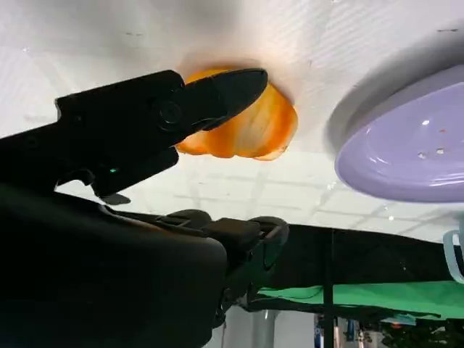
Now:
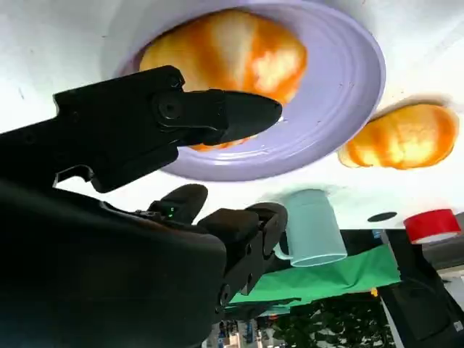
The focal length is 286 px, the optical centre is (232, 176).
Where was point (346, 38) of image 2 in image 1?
out of view
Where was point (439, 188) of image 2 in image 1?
out of view
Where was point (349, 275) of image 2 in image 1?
out of view
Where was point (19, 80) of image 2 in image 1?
hidden
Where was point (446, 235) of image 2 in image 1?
out of view
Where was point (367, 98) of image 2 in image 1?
out of view
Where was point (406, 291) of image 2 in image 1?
out of view
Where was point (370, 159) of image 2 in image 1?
out of view
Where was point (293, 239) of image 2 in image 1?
out of view
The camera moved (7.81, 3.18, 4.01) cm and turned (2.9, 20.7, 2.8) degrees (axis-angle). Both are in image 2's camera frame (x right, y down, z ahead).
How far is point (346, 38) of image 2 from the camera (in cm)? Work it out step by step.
In image 1: out of view, so can't triangulate
Estimated depth ≈ 17.3 cm
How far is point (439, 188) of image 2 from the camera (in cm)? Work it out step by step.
In image 1: out of view, so can't triangulate
Estimated depth ≈ 46.9 cm
